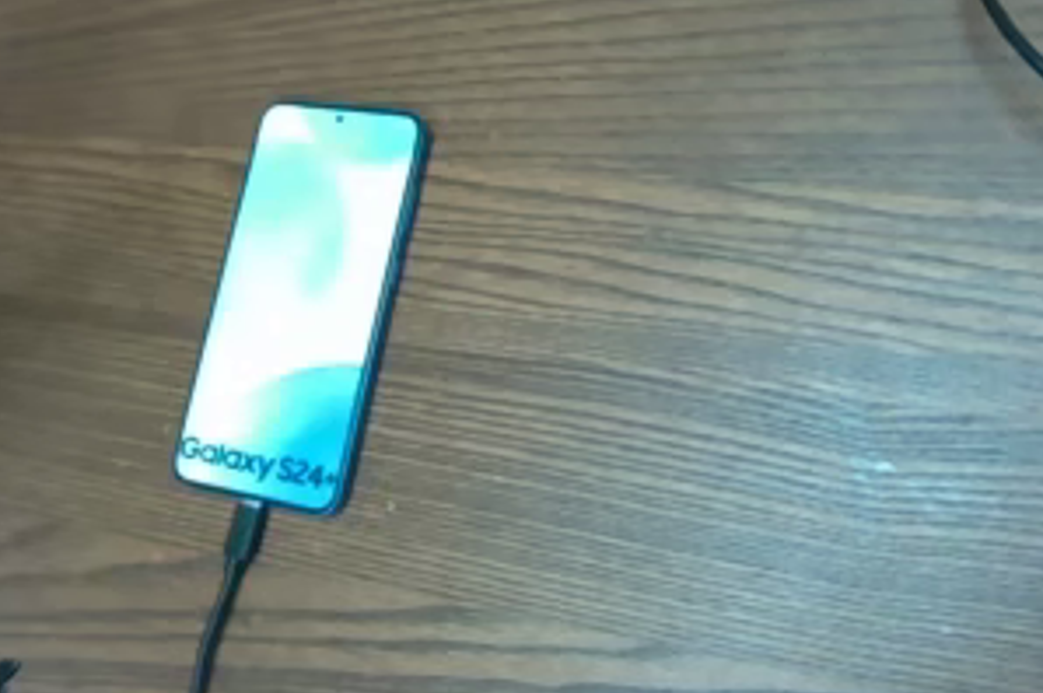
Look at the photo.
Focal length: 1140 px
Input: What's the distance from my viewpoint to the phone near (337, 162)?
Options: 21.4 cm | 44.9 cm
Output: 44.9 cm
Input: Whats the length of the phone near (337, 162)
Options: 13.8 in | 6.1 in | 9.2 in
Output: 6.1 in
